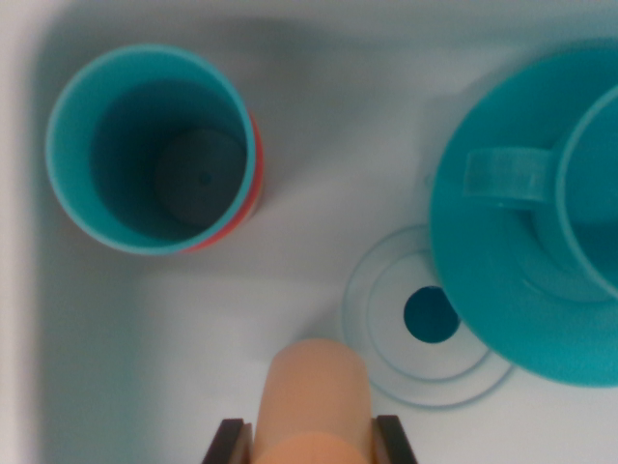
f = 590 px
<question>What depth would a depth sensor at the camera report for the spot at pixel (168,165)? I need it in mm.</question>
<answer>172</answer>
<question>depth from camera for the spot at pixel (280,425)
I need it in mm.</question>
<answer>130</answer>
<question>Quick one: the spot at pixel (412,177) or the spot at pixel (53,302), which is farther out from the camera?</question>
<answer>spot at pixel (412,177)</answer>
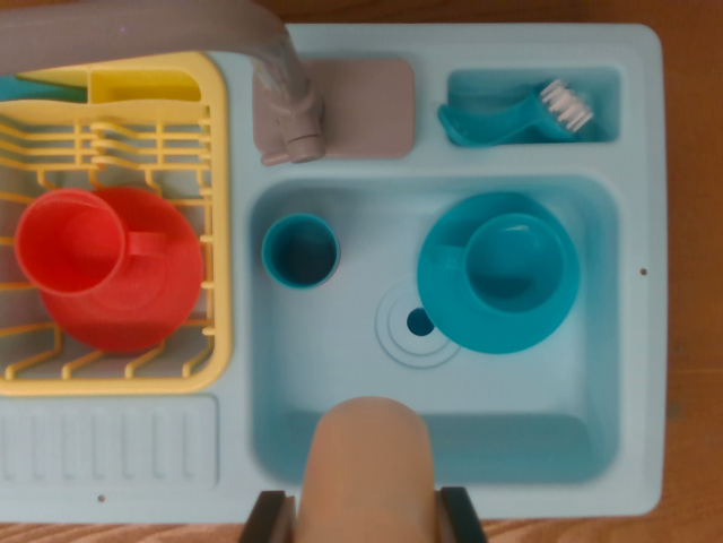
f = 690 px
<question>What depth would a depth sensor at the camera report for the spot at pixel (475,232)? I need it in mm.</question>
<answer>423</answer>
<question>depth from camera for the spot at pixel (365,472)
I need it in mm.</question>
<answer>143</answer>
<question>Quick one: the spot at pixel (79,70) or the spot at pixel (290,334), which is farther out from the camera?</question>
<answer>spot at pixel (290,334)</answer>
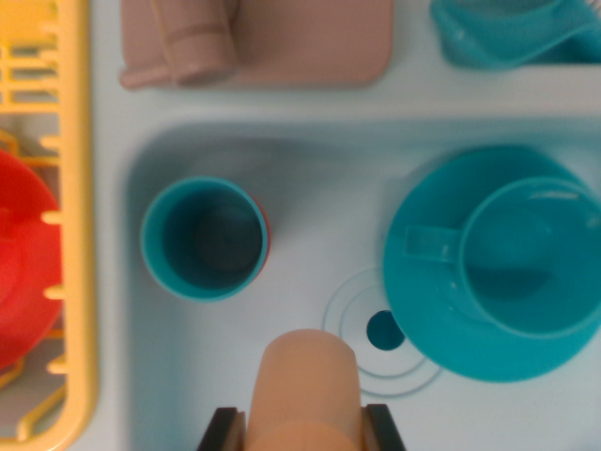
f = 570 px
<question>What depth would a depth sensor at the camera report for the spot at pixel (392,310)? I need it in mm.</question>
<answer>249</answer>
<question>depth from camera for the spot at pixel (492,298)
I need it in mm.</question>
<answer>248</answer>
<question>Quick one: the spot at pixel (415,123) or the spot at pixel (499,239), which is farther out from the camera?</question>
<answer>spot at pixel (499,239)</answer>
